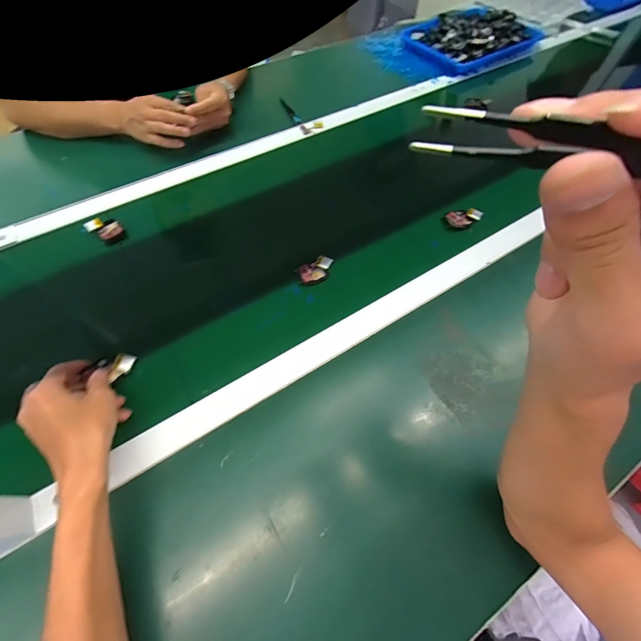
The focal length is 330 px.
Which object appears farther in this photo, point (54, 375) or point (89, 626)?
point (54, 375)

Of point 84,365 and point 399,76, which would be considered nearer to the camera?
point 84,365

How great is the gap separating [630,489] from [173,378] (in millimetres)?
1264

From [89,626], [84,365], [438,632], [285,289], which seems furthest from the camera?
[285,289]

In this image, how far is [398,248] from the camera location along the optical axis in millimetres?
437

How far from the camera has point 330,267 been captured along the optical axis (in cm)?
49.5

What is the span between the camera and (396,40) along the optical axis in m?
0.85

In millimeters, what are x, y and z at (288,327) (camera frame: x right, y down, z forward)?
(-46, 9, 481)

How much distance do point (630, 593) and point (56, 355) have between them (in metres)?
0.89

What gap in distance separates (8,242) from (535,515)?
31.21 inches

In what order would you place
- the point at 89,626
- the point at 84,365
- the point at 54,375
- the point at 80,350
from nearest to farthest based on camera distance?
the point at 89,626 < the point at 54,375 < the point at 84,365 < the point at 80,350

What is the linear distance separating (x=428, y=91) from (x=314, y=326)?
68.1 cm

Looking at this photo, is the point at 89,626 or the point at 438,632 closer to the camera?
the point at 89,626

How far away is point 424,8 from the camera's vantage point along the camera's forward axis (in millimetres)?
1835

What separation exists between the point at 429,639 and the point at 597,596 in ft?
0.49

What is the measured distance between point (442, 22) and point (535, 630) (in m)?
1.48

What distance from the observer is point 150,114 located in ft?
1.84

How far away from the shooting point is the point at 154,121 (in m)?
0.57

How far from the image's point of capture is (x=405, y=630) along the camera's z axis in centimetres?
31.6

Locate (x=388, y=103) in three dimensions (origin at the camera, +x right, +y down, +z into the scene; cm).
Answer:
(16.3, -51.4, 75.1)

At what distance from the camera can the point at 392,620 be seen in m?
0.32

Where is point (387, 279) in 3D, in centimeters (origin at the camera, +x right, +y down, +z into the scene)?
(9.4, -5.8, 45.0)

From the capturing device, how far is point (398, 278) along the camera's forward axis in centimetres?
44.1
